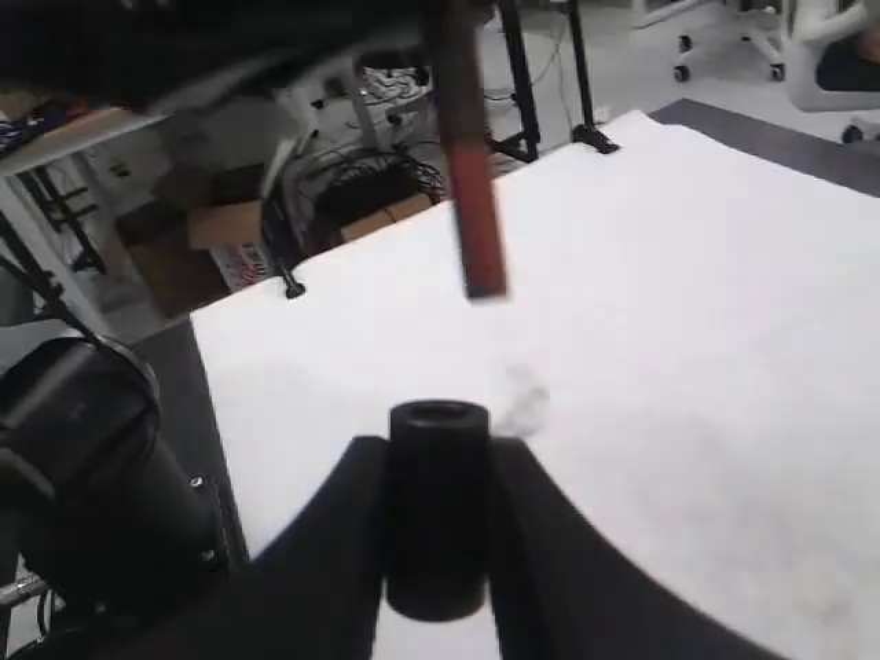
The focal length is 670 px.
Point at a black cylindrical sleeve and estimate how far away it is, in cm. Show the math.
Position in the image: (436, 523)
Edges: (439, 400), (439, 622)
Size in pixels = 622 − 400 = 222 px
True size ≈ 3.6 cm
Depth = focal length × true size ÷ size in pixels = 670 × 3.6 ÷ 222 = 10.9 cm
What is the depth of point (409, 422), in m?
0.11
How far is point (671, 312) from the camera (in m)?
0.55
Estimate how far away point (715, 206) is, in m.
0.66
